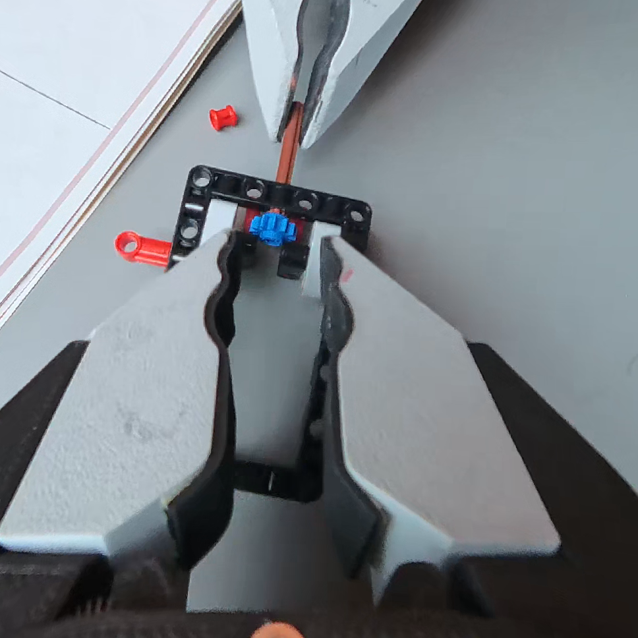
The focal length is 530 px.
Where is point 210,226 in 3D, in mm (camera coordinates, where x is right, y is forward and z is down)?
(-32, 151, -28)

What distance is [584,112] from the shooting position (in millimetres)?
229

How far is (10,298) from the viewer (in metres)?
0.156

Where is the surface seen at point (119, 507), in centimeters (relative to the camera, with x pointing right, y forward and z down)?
(-2.6, 6.7, 2.4)

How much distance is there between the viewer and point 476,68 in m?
0.224

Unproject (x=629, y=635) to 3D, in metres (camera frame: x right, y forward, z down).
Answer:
(0.032, 0.060, 0.032)

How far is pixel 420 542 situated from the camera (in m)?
0.067

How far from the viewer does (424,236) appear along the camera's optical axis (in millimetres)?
194

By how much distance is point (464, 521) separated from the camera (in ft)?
0.227

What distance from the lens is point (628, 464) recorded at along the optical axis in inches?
7.22

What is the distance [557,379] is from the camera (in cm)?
18.8

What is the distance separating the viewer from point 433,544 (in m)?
0.067
